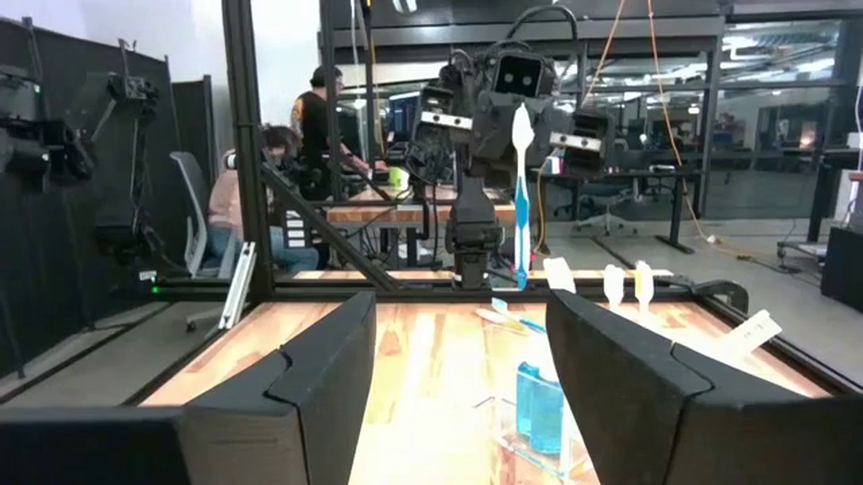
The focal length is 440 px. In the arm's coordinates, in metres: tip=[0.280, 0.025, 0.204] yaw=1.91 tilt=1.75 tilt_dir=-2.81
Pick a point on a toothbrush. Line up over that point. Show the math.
Toothbrush: at (522, 130)
Spot straight below the gripper: below the image
Error right in the image ≈ 0.062 m
Error up in the image ≈ 0.236 m
Image right, in the arm's axes = (cos(yaw), sin(yaw)) = (cos(1.91), sin(1.91)) = (-0.333, 0.943)
Image up, in the arm's axes = (-sin(yaw), cos(yaw)) = (-0.943, -0.333)
Move = error right · image right + error up · image up = 0.062 · (-0.333, 0.943) + 0.236 · (-0.943, -0.333) = (-0.243, -0.020) m
Target = tip + move = (0.280, 0.025) + (-0.243, -0.020) = (0.037, 0.005) m
Distance to move = √((-0.243)² + (-0.020)²) = 0.244 m
Lined up before the move (within 0.02 m)? 0.244 ≥ 0.02, so no
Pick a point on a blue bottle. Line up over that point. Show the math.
Blue bottle: at (529, 372)
Spot straight below the gripper: below the image
Error right in the image ≈ 0.070 m
Error up in the image ≈ 0.254 m
Image right, in the arm's axes = (cos(yaw), sin(yaw)) = (cos(1.91), sin(1.91)) = (-0.333, 0.943)
Image up, in the arm's axes = (-sin(yaw), cos(yaw)) = (-0.943, -0.333)
Move = error right · image right + error up · image up = 0.070 · (-0.333, 0.943) + 0.254 · (-0.943, -0.333) = (-0.263, -0.019) m
Target = tip + move = (0.280, 0.025) + (-0.263, -0.019) = (0.017, 0.006) m
Distance to move = √((-0.263)² + (-0.019)²) = 0.264 m
Lined up before the move (within 0.02 m)? 0.264 ≥ 0.02, so no
